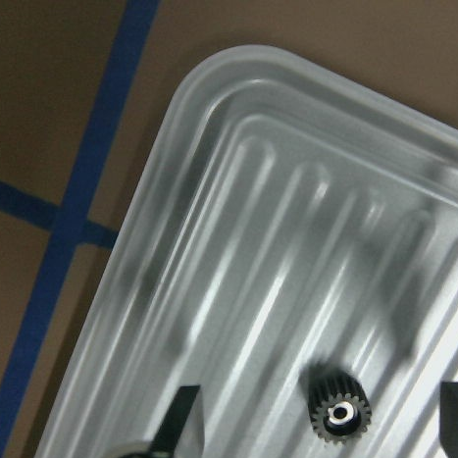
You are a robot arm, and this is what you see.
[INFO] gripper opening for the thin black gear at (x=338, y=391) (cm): 2.0
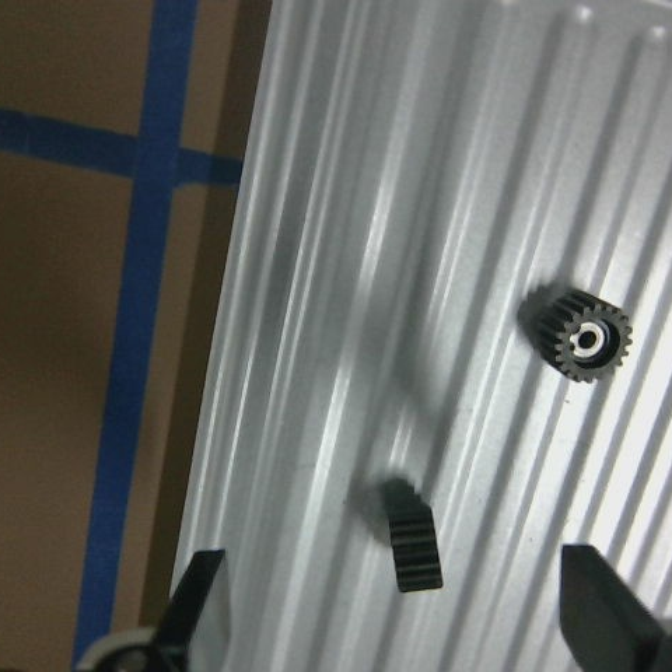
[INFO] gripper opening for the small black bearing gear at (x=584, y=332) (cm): 2.3
